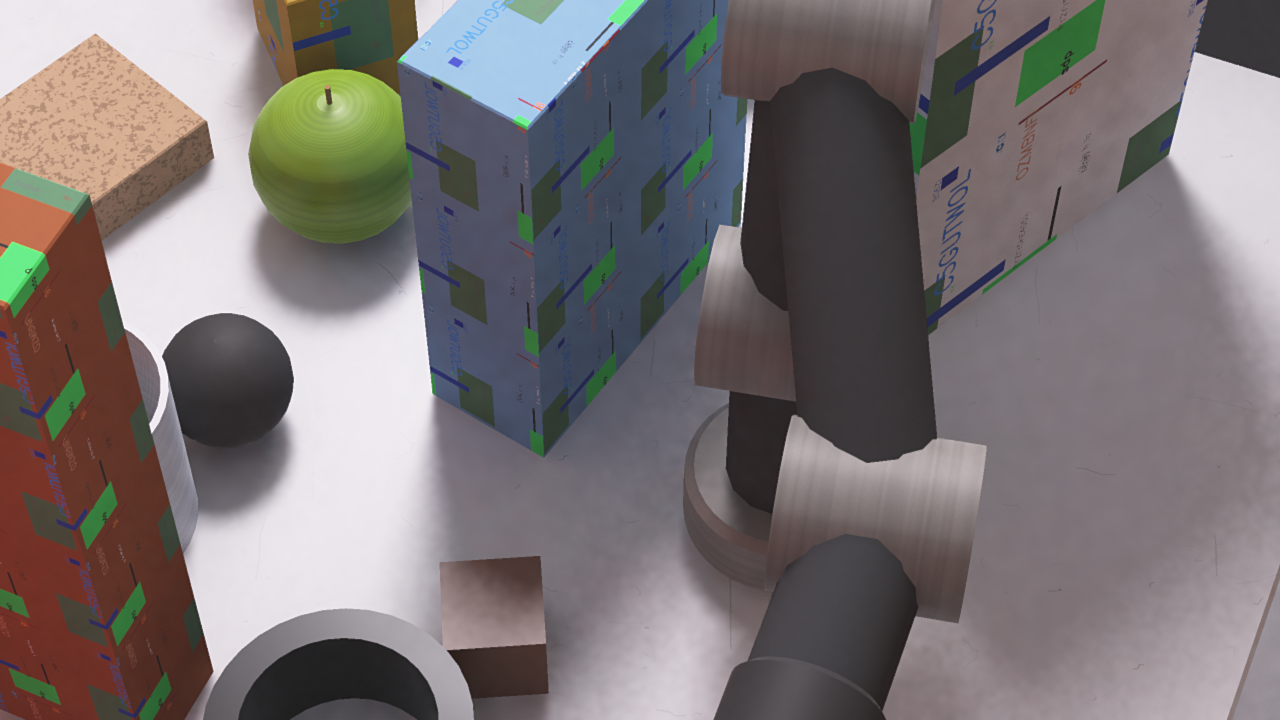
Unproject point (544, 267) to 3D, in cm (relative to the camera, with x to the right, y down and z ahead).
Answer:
(-3.7, -3.6, 102.8)

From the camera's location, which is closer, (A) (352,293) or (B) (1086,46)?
(B) (1086,46)

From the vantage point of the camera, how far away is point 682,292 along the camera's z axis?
3.863 feet

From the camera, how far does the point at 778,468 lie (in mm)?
1042

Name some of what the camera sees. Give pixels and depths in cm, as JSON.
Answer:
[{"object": "cube", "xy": [496, 624], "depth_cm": 103.3}]

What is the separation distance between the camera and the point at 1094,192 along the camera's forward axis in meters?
1.192

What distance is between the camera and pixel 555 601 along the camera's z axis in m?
1.086

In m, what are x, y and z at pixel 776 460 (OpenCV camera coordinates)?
(0.053, 0.039, 1.038)

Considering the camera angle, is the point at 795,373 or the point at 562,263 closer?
the point at 795,373

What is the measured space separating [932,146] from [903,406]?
0.585 feet

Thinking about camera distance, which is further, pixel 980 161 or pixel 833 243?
pixel 980 161

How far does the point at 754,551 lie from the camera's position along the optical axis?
106.3cm

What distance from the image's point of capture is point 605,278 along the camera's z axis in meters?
1.089

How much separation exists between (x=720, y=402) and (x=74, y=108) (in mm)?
326

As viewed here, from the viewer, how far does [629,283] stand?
43.92 inches

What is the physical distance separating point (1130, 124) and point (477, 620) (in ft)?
1.224

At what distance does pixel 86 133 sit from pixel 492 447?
0.242 metres

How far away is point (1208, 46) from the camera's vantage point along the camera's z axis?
157.2 centimetres
